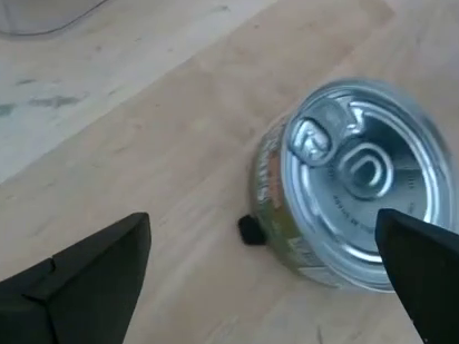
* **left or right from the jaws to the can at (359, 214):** Right
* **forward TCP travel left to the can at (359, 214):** 0.02 meters
